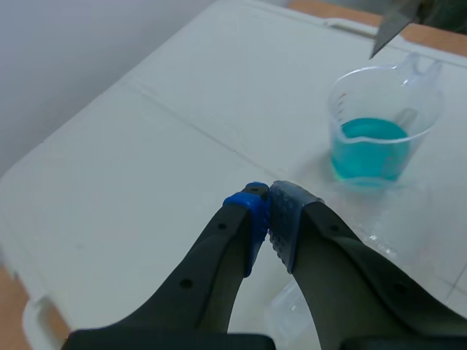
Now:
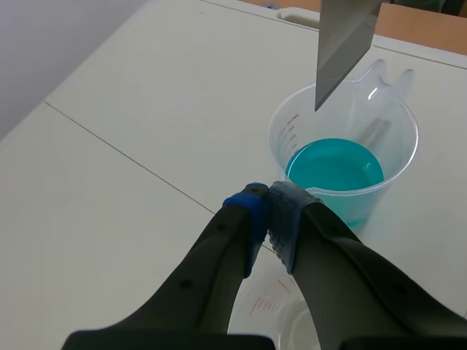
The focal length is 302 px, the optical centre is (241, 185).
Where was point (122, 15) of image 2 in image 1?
[182, 18]
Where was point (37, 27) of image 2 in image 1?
[116, 21]
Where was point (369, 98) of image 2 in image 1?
[403, 84]
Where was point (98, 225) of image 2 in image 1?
[168, 177]
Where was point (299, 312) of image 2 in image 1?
hidden
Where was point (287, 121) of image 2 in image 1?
[338, 96]
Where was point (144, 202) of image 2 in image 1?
[207, 162]
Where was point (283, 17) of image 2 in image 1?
[329, 25]
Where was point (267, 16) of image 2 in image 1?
[315, 23]
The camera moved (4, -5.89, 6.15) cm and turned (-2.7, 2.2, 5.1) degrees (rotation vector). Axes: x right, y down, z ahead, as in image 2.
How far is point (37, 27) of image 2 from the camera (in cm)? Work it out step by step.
Same point in image 1: (116, 21)
Lens distortion: small
Without the rotation = (116, 21) rotated by (2.7, -2.2, -5.1) degrees = (83, 12)
Disparity in x = 83 - 37 = 46 px
Pixels from centre = 83 - 241 = -158 px
Depth = (focal length * move right - pixels from centre * move ahead) / disparity = (302 * 4 - (-158) * 6.15) / 46 = (1208 - (-971.7)) / 46 = 2179.7 / 46 = 47.4 cm
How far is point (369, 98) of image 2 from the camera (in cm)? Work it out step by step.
Same point in image 1: (403, 84)
Lens distortion: small
Without the rotation = (403, 84) rotated by (2.7, -2.2, -5.1) degrees = (381, 56)
Disparity in y = 56 - 98 = -42 px
Pixels from centre = 56 - 185 = -129 px
Depth = (focal length * move down - pixels from centre * move ahead) / disparity = (302 * (-5.89) - (-129) * 6.15) / (-42) = (-1778.78 - (-793.35)) / (-42) = -985.43 / (-42) = 23.5 cm
